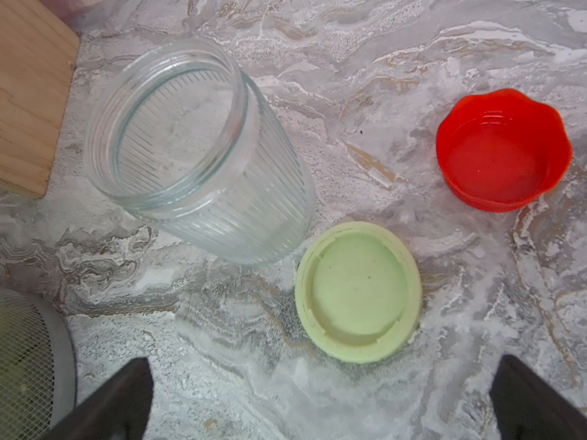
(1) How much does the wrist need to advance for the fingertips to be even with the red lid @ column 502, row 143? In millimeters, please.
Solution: Something like 159 mm.
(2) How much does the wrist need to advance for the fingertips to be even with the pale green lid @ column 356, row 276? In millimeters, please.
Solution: Something like 114 mm.
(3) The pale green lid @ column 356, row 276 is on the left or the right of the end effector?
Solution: Easy: right.
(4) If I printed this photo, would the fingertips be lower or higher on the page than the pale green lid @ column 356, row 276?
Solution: The fingertips are lower in the photo.
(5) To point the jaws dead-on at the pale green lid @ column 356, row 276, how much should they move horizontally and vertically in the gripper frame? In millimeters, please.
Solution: Go 24 mm right and 66 mm down.
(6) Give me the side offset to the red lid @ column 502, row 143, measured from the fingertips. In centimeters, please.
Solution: 12.2 cm right or so.
